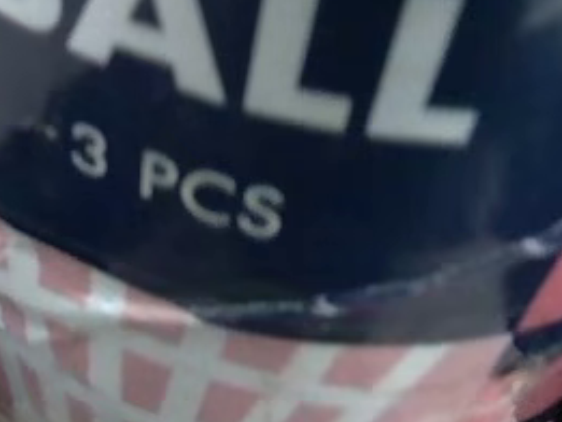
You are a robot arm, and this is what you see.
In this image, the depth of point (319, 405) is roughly 0.060 meters.
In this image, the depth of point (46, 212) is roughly 0.055 meters.
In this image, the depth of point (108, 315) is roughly 0.057 meters.
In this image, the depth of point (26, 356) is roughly 0.063 meters.
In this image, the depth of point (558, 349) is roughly 0.065 meters.
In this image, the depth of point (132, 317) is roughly 0.057 meters.
